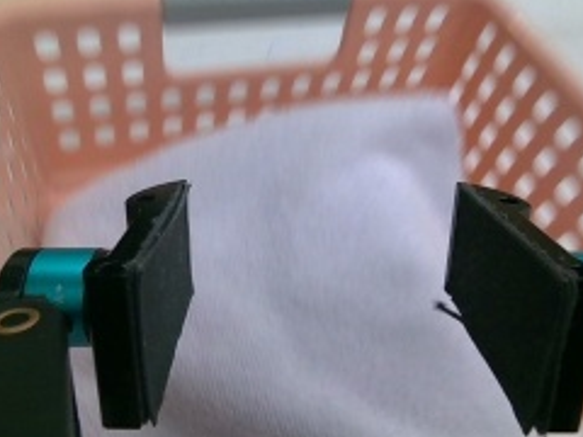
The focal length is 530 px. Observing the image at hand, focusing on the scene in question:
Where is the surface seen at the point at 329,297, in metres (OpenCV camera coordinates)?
(0.014, 0.031, 0.208)

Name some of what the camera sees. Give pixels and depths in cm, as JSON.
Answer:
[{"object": "towel", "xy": [326, 270], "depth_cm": 21.3}]

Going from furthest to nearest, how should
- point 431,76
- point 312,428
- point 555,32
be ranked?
point 555,32, point 431,76, point 312,428

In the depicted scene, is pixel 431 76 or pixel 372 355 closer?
pixel 372 355

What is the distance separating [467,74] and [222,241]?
139 millimetres

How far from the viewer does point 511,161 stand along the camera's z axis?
23.3 centimetres

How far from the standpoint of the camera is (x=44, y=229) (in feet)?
0.720

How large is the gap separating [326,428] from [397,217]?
9.1 cm

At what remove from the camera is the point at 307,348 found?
19.6 cm

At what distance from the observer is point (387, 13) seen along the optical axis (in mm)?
229

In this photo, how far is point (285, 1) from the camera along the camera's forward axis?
0.684 feet

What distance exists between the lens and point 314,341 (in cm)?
19.8

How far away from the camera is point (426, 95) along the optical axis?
25.8 centimetres

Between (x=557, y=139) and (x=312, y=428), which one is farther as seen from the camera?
(x=557, y=139)

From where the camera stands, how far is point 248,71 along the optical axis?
233 mm

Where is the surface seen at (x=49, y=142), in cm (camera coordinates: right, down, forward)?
(-10.5, -3.3, 22.2)

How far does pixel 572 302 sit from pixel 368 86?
0.200 meters

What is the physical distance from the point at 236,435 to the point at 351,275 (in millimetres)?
74
